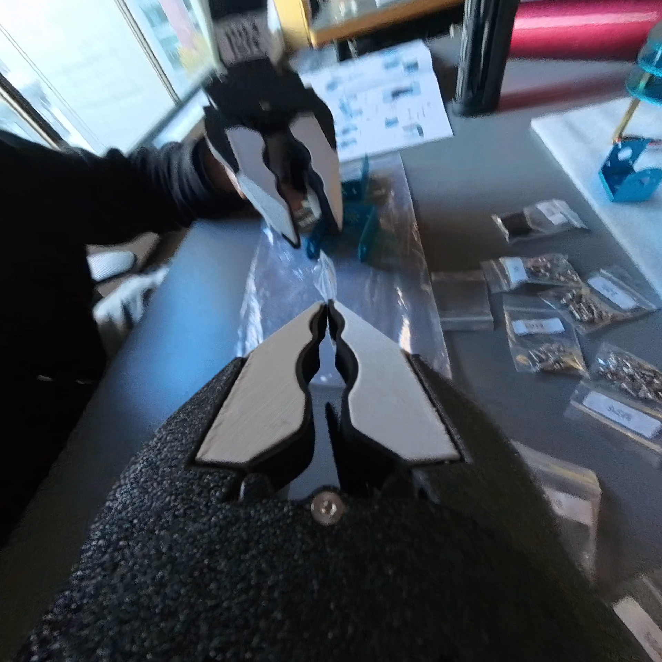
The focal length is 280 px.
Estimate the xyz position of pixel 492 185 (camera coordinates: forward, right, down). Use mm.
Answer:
(282, 164, -148)

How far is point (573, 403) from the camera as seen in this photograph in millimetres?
162

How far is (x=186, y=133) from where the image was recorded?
2.03 metres

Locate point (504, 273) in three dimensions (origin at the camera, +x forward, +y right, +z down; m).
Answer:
(0.218, 0.136, -0.045)

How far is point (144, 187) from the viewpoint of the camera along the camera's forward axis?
1.195 ft

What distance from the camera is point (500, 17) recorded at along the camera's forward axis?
29.0cm

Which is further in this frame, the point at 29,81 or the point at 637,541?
the point at 29,81

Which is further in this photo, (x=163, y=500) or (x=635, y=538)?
(x=635, y=538)

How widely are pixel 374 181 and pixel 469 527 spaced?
14.22 inches

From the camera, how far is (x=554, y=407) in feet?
0.54

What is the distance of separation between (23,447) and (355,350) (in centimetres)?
42.9

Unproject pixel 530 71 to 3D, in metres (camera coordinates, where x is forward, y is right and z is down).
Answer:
(0.389, 0.279, -0.363)

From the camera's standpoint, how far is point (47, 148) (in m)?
0.33

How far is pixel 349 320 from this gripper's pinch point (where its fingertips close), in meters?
0.04

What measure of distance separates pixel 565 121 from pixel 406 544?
439 millimetres

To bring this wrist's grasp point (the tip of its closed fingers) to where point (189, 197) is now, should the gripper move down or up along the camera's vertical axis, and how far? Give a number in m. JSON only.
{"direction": "up", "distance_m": 0.153}

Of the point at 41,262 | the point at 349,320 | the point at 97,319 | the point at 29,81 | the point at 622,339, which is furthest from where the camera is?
the point at 29,81

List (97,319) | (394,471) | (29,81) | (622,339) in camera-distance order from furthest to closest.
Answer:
(29,81) > (97,319) > (622,339) > (394,471)

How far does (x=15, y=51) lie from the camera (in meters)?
1.40

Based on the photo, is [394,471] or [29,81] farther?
[29,81]

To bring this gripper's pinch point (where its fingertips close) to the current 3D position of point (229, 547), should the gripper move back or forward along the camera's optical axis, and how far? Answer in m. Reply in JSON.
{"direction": "back", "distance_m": 0.106}

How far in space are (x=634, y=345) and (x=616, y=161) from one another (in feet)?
0.58

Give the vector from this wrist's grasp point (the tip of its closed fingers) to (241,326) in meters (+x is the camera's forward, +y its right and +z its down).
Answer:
(0.109, -0.083, 0.010)

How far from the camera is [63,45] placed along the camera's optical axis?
159.3 cm

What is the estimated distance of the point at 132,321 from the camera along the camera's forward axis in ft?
1.75

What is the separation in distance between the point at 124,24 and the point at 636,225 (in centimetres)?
316.2

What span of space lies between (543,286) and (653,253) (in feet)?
0.25
